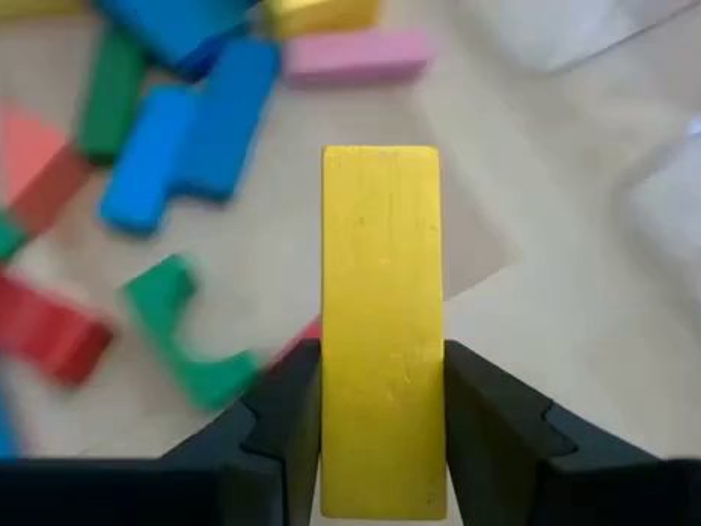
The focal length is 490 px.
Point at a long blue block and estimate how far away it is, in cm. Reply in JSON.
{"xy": [137, 195], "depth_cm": 23.3}
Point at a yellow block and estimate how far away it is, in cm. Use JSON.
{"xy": [382, 348], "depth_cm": 9.8}
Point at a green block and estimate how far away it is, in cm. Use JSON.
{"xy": [157, 293], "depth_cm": 20.6}
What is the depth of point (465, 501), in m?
0.086
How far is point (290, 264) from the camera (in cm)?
24.2
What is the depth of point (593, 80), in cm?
29.4
